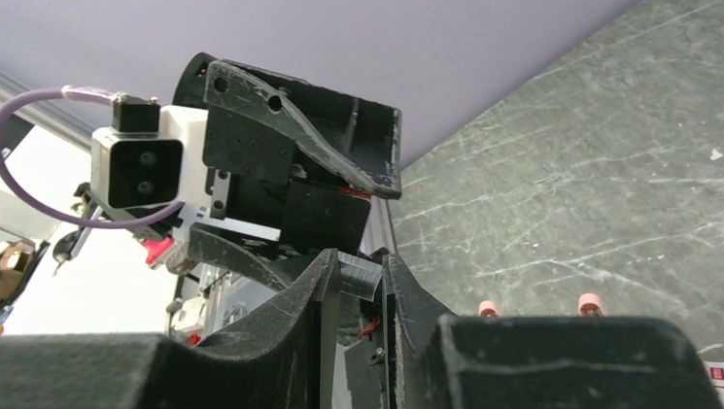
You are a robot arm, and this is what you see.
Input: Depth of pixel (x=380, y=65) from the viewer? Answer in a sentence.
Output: In this image, the depth of pixel (x=380, y=65) is roughly 71.9 cm.
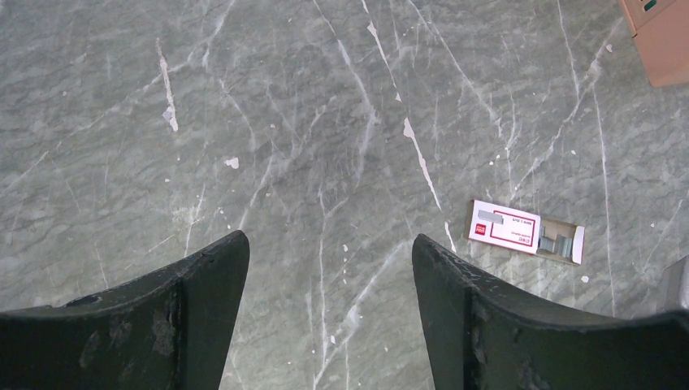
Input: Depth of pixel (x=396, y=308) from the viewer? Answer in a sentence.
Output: In this image, the depth of pixel (x=396, y=308) is roughly 32.4 cm.
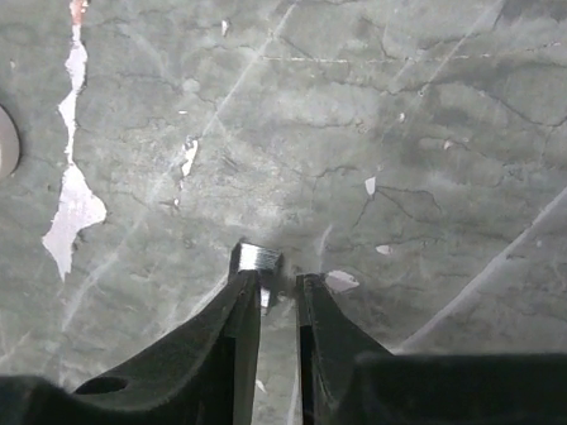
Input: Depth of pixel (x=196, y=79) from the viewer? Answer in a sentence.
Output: In this image, the depth of pixel (x=196, y=79) is roughly 14.0 cm.
